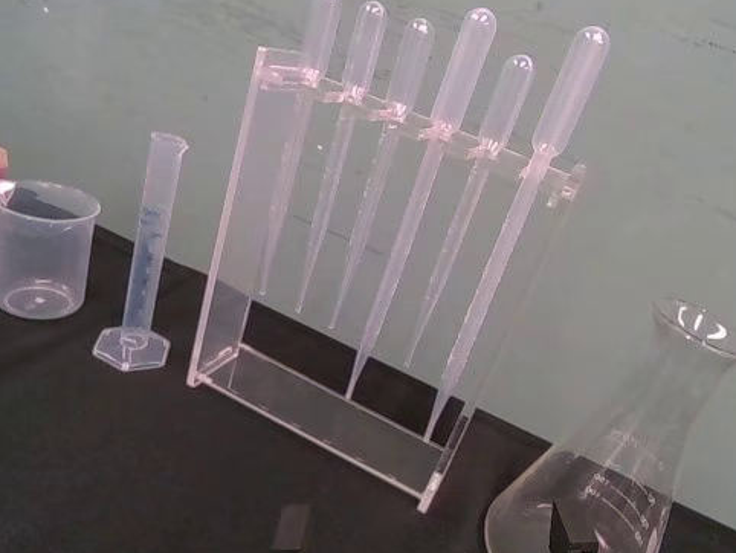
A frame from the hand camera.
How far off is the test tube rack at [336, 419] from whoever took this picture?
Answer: About 351 mm from the camera.
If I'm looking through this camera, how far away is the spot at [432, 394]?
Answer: Around 403 mm.
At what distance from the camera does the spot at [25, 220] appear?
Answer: Looks like 328 mm.
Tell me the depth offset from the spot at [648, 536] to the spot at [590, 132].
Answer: By about 320 mm.
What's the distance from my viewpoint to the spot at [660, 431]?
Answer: Looks like 251 mm.
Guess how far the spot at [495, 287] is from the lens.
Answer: Close to 279 mm.
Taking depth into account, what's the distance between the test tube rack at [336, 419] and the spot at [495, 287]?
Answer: Close to 132 mm.
